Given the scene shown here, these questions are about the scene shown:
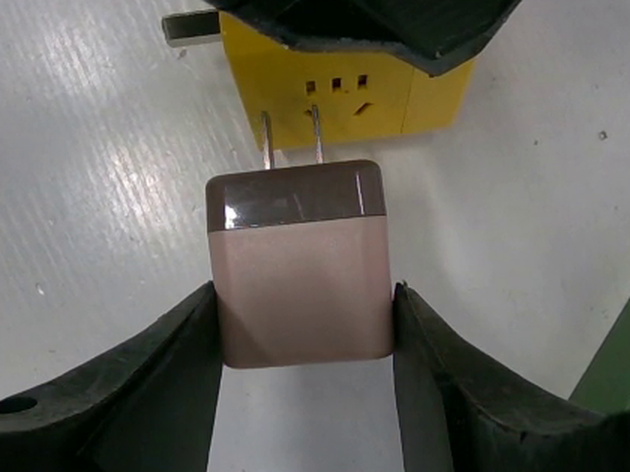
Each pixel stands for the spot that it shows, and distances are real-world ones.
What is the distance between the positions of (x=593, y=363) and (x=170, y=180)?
0.155 meters

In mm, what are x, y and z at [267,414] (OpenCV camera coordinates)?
(-16, 60, 200)

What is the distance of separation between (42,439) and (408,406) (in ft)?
0.237

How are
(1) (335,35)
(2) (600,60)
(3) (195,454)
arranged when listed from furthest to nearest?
(2) (600,60) → (3) (195,454) → (1) (335,35)

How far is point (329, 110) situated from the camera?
0.499ft

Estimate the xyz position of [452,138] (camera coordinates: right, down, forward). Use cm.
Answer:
(4.6, -3.2, 19.5)

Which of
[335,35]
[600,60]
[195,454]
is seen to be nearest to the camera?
[335,35]

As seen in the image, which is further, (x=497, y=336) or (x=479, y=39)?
(x=497, y=336)

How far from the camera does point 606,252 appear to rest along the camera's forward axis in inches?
7.73

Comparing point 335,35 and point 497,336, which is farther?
point 497,336

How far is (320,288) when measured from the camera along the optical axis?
0.129 meters

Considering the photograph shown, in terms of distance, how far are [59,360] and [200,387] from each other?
10.4cm

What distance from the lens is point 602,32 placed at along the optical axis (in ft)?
0.631

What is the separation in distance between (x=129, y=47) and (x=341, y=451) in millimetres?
153

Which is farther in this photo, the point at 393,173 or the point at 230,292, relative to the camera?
the point at 393,173

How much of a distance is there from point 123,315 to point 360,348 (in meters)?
0.101

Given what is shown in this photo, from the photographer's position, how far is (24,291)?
19.9 centimetres

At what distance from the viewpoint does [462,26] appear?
11.0 centimetres

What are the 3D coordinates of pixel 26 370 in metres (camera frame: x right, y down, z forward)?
(-0.097, 0.046, 0.201)

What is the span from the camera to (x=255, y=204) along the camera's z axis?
130mm

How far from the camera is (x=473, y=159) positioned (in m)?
0.195

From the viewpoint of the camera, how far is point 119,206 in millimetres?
197

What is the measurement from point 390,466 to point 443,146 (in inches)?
4.34
